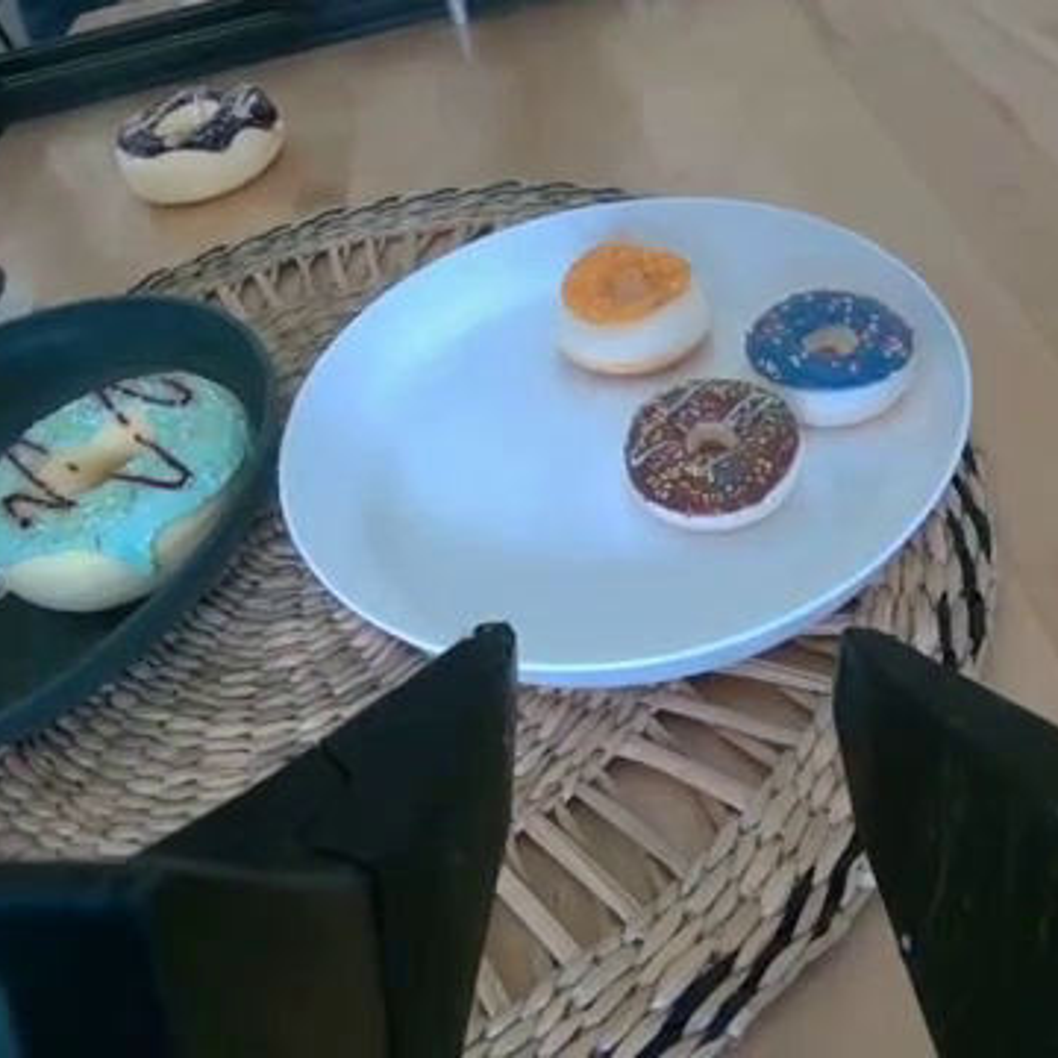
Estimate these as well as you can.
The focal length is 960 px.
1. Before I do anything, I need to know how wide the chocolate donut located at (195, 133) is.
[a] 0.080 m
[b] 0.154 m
a
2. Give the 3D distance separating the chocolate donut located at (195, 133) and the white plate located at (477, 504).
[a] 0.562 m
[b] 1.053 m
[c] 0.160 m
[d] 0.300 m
d
